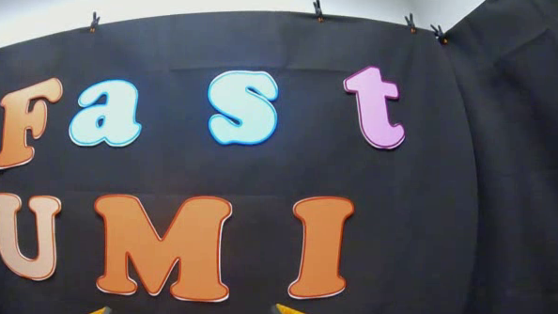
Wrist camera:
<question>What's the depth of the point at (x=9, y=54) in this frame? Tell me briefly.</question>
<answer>Roughly 84.1 cm.</answer>
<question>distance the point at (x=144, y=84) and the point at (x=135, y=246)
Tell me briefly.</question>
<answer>The distance is about 54.2 cm.</answer>
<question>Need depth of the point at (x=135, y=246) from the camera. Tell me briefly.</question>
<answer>Maybe 69.5 cm.</answer>
